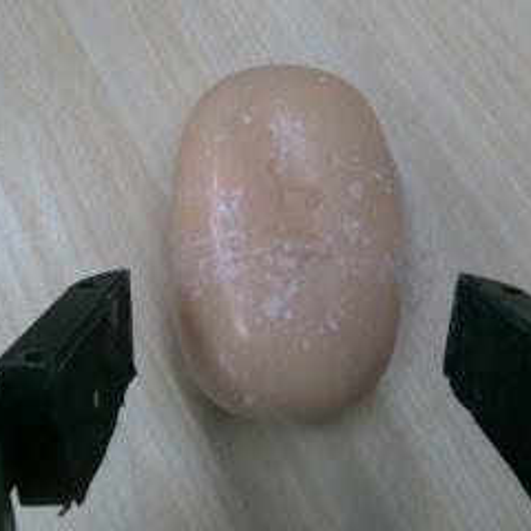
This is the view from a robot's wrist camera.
How wide do my fingers need to spread to hold the soap bar?

Probably around 0.06 meters.

